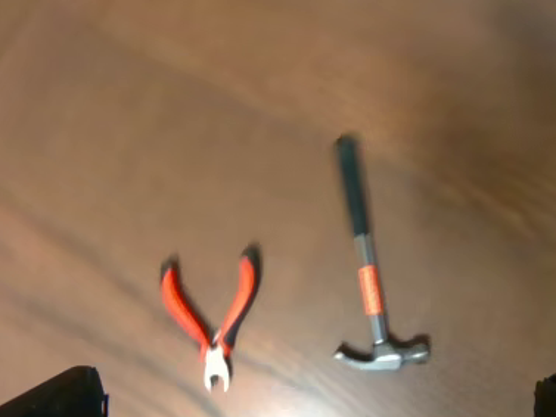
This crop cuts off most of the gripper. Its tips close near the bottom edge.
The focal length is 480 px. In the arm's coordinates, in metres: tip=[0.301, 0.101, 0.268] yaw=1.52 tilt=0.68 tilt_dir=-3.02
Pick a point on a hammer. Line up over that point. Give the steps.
Hammer: at (395, 352)
Spot straight below the gripper: (369, 347)
Offset right in the image ≈ 0.019 m
Offset up in the image ≈ -0.003 m
Image right, in the arm's axes = (cos(yaw), sin(yaw)) = (cos(1.52), sin(1.52)) = (0.051, 0.999)
Image up, in the arm's axes = (-sin(yaw), cos(yaw)) = (-0.999, 0.051)
Move = offset right × image right + offset up × image up = 0.019 × (0.051, 0.999) + (-0.003) × (-0.999, 0.051) = (0.004, 0.019) m
New position = tip + move = (0.301, 0.101) + (0.004, 0.019) = (0.305, 0.120) m
Distance to move = √(0.004² + 0.019²) = 0.019 m
Already lined up (within 0.02 m)? 0.019 < 0.02, so yes
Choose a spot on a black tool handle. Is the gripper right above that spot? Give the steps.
Black tool handle: at (345, 145)
Spot straight below the gripper: (369, 347)
Offset right in the image ≈ -0.017 m
Offset up in the image ≈ 0.159 m
Image right, in the arm's axes = (cos(yaw), sin(yaw)) = (cos(1.52), sin(1.52)) = (0.051, 0.999)
Image up, in the arm's axes = (-sin(yaw), cos(yaw)) = (-0.999, 0.051)
Move = offset right × image right + offset up × image up = -0.017 × (0.051, 0.999) + 0.159 × (-0.999, 0.051) = (-0.160, -0.009) m
New position = tip + move = (0.301, 0.101) + (-0.160, -0.009) = (0.141, 0.092) m
Distance to move = √((-0.160)² + (-0.009)²) = 0.160 m
Lined up (within 0.02 m)? 0.160 ≥ 0.02, so no
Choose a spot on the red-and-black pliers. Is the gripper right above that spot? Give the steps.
Red-and-black pliers: at (216, 345)
Spot straight below the gripper: (369, 347)
Offset right in the image ≈ -0.119 m
Offset up in the image ≈ 0.000 m
Image right, in the arm's axes = (cos(yaw), sin(yaw)) = (cos(1.52), sin(1.52)) = (0.051, 0.999)
Image up, in the arm's axes = (-sin(yaw), cos(yaw)) = (-0.999, 0.051)
Move = offset right × image right + offset up × image up = -0.119 × (0.051, 0.999) + 0.000 × (-0.999, 0.051) = (-0.006, -0.119) m
New position = tip + move = (0.301, 0.101) + (-0.006, -0.119) = (0.295, -0.018) m
Distance to move = √((-0.006)² + (-0.119)²) = 0.119 m
Lined up (within 0.02 m)? 0.119 ≥ 0.02, so no
